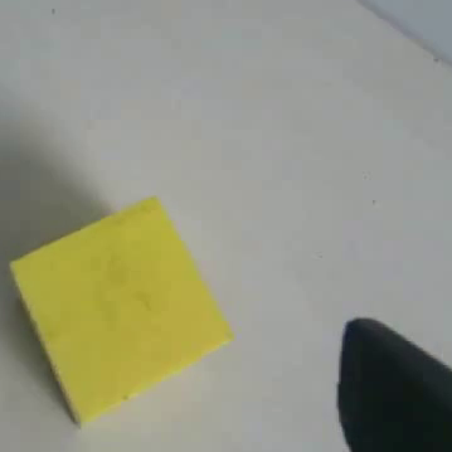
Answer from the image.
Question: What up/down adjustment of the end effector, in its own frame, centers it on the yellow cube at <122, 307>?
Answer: down 1.3 in

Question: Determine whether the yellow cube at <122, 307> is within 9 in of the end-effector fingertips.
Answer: yes

